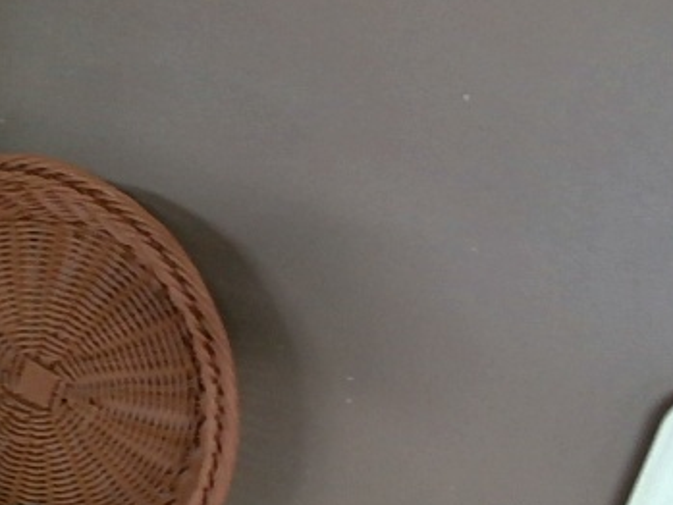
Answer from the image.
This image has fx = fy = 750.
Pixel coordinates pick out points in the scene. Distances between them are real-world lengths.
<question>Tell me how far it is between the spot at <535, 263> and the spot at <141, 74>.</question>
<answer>27.0cm</answer>
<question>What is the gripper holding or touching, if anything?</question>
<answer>No gripper is visible in the photo, and nothing is seen being held.</answer>
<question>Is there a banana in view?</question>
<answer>No, there is no banana in view.</answer>
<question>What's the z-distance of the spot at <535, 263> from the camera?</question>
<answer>44.1cm</answer>
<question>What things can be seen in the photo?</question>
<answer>A round brown woven basket and the edge of a whitish object are on a plain grey-brown surface.</answer>
